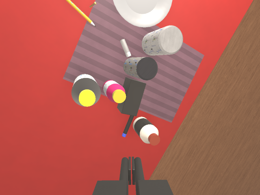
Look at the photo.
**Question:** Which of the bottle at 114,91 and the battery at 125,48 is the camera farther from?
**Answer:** battery

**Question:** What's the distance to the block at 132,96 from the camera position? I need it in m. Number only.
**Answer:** 0.466

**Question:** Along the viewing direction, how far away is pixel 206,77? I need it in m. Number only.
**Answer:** 0.594

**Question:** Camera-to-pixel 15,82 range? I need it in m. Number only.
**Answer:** 0.439

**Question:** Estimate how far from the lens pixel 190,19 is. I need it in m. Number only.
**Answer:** 0.533

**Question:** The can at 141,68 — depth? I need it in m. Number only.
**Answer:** 0.380

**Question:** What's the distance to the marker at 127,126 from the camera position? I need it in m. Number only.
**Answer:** 0.536

